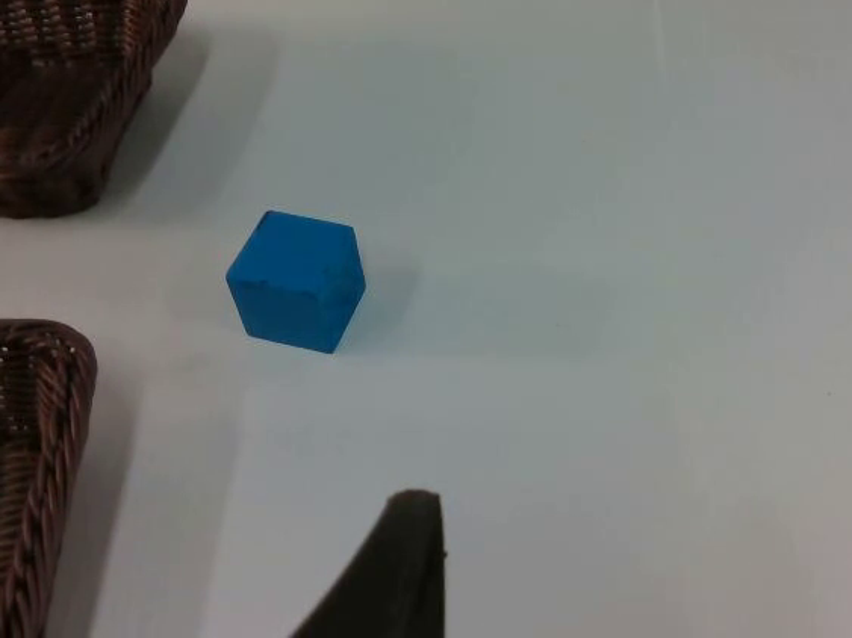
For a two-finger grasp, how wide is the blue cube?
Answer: 7.1 centimeters
